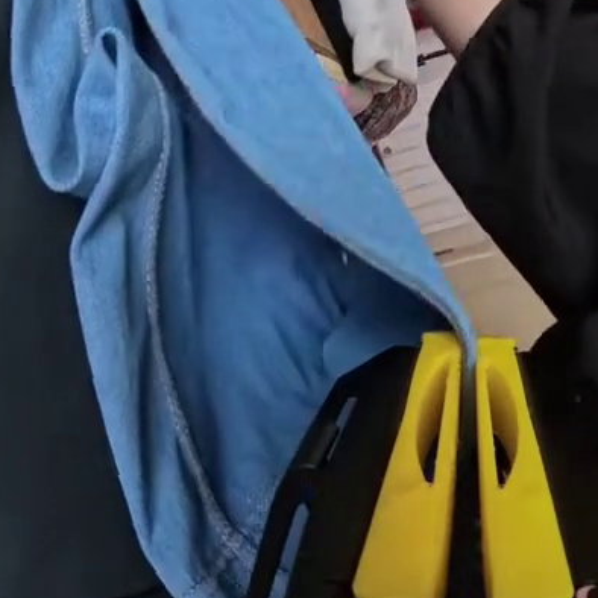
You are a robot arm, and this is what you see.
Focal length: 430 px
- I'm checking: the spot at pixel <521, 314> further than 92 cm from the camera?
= Yes.
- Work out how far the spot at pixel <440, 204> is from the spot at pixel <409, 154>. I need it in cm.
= 47.9
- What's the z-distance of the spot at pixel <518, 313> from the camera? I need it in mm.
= 1393
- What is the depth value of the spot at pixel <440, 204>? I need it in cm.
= 329.9
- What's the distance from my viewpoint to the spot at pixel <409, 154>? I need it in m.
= 3.261
